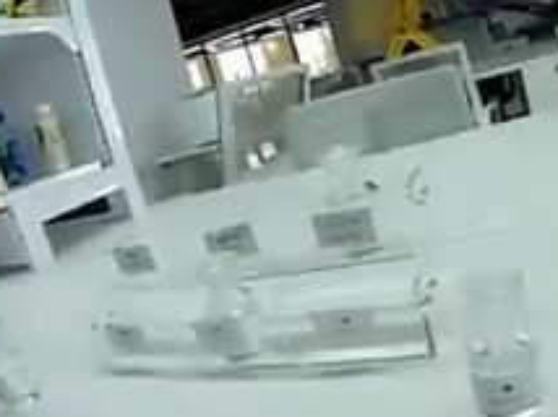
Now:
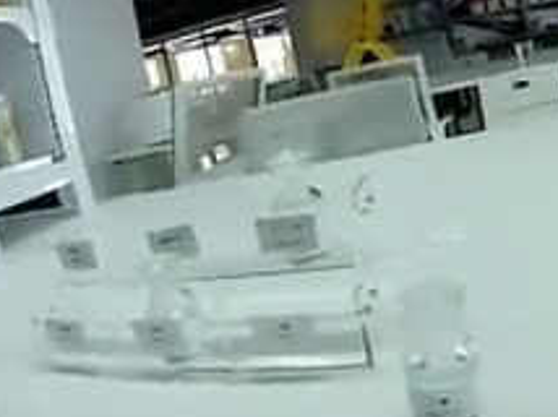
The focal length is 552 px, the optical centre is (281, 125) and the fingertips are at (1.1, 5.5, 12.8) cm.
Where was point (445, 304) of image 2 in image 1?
[507, 290]
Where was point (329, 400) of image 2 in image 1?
[392, 391]
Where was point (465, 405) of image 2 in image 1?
[527, 391]
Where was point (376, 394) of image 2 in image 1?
[439, 384]
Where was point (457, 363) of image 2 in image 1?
[519, 349]
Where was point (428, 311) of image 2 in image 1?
[490, 299]
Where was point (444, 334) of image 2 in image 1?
[506, 321]
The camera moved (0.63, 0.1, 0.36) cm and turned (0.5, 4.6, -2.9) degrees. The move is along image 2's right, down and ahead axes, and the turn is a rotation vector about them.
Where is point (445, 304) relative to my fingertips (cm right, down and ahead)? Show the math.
Match in image 1: (507, 290)
Lens distortion: too large to triangulate
Depth ≈ 27.4 cm
Right of the camera ≈ 8.7 cm
Down from the camera ≈ 9.5 cm
Offset = (right, down, depth) - fingertips = (8.7, 9.5, 27.4) - (1.1, 5.5, 12.8) = (7.6, 4.0, 14.6) cm
Between the fingers? no
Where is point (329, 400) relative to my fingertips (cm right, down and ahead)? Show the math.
Match in image 1: (392, 391)
Lens distortion: too large to triangulate
Depth ≈ 34.6 cm
Right of the camera ≈ 3.3 cm
Down from the camera ≈ 19.0 cm
Offset = (right, down, depth) - fingertips = (3.3, 19.0, 34.6) - (1.1, 5.5, 12.8) = (2.2, 13.5, 21.8) cm
Between the fingers? no
